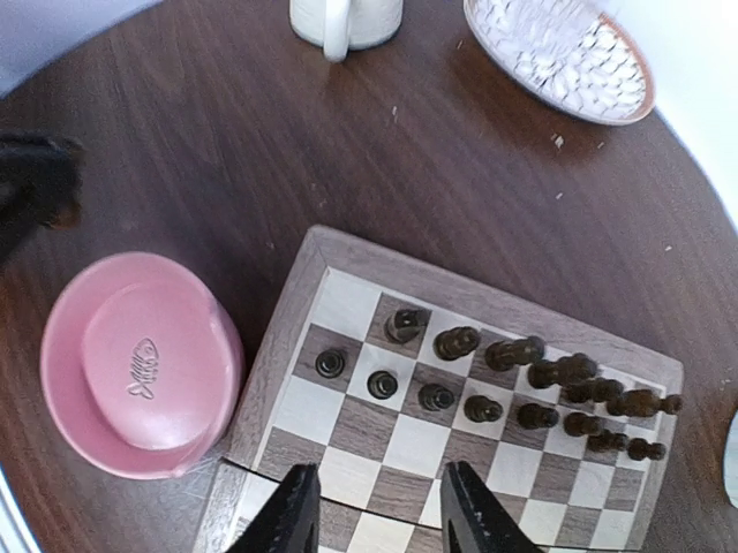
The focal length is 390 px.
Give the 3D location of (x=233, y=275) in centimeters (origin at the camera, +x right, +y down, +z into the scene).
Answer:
(-8.9, 0.2, 23.7)

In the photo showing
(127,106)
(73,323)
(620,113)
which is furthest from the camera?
(620,113)

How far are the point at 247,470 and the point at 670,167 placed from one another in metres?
0.445

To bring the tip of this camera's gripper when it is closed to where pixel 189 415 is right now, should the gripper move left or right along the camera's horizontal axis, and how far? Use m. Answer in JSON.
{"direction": "left", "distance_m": 0.109}

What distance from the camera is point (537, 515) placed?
190mm

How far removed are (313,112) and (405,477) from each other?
0.836 feet

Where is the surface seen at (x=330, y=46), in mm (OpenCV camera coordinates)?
(-33, -167, 254)

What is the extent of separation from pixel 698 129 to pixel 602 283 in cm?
26.2

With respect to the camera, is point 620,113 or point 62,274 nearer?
point 62,274

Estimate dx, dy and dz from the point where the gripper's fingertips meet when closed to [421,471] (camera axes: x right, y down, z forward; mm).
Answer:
(24, 53, 101)

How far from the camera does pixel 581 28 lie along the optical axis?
0.861ft

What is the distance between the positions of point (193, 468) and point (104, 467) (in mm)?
57

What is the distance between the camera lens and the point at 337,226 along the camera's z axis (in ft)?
0.830

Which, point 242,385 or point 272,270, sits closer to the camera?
point 242,385

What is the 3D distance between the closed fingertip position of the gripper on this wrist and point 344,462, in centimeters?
11.0

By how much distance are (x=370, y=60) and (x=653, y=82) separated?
284mm

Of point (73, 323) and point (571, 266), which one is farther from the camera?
point (571, 266)

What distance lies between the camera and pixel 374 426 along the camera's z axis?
19.8 centimetres

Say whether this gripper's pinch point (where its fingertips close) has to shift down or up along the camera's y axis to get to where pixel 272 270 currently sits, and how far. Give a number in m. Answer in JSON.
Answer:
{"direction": "up", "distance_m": 0.057}

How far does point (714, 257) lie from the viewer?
0.288 meters

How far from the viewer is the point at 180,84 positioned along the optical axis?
27.4 cm

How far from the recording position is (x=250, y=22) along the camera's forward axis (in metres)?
0.301

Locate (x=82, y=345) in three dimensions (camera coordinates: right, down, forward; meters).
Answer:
(-0.188, 0.046, 0.200)

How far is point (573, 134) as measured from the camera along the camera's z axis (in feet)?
0.986

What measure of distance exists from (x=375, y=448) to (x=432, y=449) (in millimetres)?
32

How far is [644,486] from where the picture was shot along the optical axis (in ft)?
0.651

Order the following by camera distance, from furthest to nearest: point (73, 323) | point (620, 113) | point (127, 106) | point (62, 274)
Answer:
point (620, 113)
point (127, 106)
point (62, 274)
point (73, 323)
